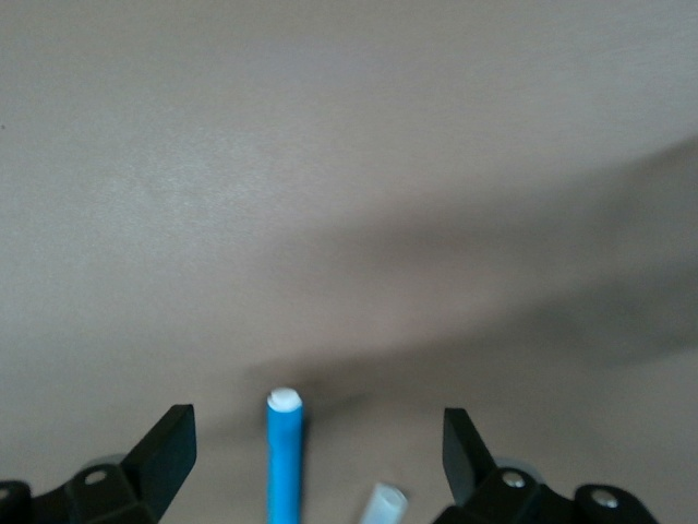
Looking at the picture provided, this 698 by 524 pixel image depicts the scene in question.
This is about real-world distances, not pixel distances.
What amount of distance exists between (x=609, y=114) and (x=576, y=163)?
2.4 cm

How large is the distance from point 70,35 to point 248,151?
0.092 metres

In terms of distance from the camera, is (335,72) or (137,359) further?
(137,359)

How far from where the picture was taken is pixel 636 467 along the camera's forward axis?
0.667 feet

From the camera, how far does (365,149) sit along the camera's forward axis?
18.7 cm

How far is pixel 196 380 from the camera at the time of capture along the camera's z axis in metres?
0.204

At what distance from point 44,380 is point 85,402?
0.90 inches

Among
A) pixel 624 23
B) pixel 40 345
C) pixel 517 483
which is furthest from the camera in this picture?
pixel 40 345

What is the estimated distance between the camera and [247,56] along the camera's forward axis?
0.600 feet

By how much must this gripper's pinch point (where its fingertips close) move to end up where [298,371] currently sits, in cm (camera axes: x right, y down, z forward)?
(-1.5, -0.8, 3.8)

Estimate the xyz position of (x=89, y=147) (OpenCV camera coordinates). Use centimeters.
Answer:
(-11.9, -5.3, 19.0)

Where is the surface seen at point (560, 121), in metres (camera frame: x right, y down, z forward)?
(0.091, -0.062, 0.183)

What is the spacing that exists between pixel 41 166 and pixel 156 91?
0.212 ft

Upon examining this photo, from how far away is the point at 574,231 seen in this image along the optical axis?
18.9cm

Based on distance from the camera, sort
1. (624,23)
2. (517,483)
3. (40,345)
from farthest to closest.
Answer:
(40,345) → (624,23) → (517,483)

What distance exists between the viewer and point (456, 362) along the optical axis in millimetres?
199

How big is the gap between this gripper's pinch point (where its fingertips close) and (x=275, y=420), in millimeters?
42

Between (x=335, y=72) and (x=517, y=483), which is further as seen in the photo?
(x=335, y=72)

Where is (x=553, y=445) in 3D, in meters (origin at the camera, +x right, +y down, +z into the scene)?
(0.098, 0.088, 0.203)

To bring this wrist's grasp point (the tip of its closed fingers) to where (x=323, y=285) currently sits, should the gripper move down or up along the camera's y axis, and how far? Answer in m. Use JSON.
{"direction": "up", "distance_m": 0.050}

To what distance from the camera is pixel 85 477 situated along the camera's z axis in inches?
4.09

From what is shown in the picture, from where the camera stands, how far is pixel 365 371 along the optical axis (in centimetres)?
20.1

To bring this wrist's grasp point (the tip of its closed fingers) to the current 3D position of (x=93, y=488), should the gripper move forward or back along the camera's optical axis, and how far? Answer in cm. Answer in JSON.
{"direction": "back", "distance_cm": 6.3}

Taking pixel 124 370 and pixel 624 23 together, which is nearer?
pixel 624 23

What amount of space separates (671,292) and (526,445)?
9.8cm

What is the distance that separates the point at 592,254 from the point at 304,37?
0.160m

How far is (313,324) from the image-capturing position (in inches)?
7.82
